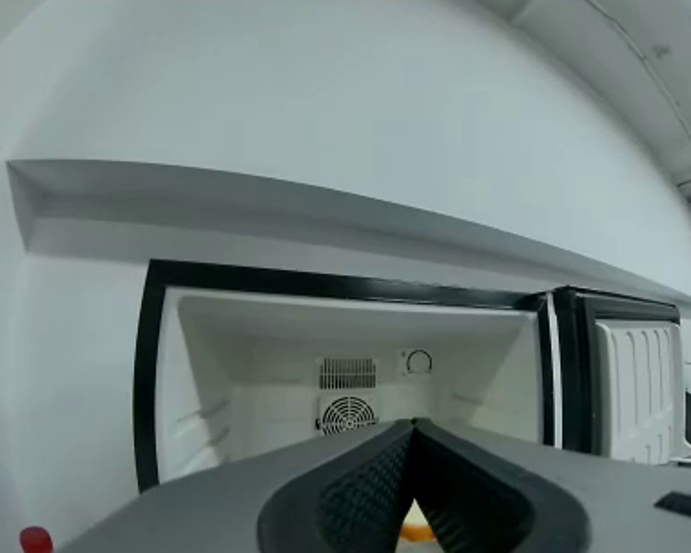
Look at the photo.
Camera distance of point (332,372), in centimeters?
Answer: 40.5
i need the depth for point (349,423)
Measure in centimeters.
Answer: 38.2
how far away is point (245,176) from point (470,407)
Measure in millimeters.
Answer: 535
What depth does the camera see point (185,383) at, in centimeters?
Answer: 22.8
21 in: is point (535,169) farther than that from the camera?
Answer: yes
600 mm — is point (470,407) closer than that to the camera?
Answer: yes
